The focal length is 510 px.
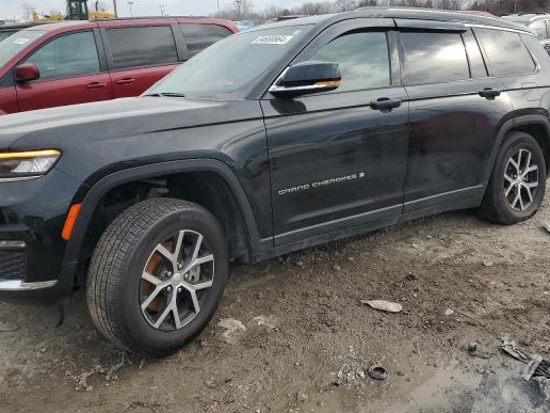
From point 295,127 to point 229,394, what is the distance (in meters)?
1.50

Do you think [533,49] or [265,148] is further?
[533,49]

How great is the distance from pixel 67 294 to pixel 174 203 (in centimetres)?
68

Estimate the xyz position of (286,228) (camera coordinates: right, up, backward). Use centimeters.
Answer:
(7, -13, -306)

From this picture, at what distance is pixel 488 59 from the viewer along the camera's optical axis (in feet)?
13.6

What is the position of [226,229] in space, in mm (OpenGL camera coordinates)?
(-287, -138, -2986)

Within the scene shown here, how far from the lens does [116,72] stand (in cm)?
617

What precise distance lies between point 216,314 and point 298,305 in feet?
1.69

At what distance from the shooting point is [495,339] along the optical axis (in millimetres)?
2808

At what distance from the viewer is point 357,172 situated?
10.7ft

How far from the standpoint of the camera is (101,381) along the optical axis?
99.0 inches

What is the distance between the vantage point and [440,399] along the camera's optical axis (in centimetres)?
237

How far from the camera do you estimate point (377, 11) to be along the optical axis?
3.53m

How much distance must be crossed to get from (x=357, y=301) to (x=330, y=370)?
741 mm

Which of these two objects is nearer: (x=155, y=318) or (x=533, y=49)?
(x=155, y=318)

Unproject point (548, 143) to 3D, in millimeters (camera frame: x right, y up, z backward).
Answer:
(2411, 556, -4540)

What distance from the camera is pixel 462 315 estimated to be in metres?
3.06

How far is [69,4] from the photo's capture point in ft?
83.3

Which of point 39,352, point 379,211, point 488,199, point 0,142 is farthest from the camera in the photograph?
point 488,199

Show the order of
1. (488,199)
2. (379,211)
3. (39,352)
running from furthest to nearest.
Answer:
(488,199) → (379,211) → (39,352)

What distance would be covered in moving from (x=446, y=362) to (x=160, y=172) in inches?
68.7

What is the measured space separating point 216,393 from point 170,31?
18.0ft

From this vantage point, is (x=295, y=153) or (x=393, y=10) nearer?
(x=295, y=153)
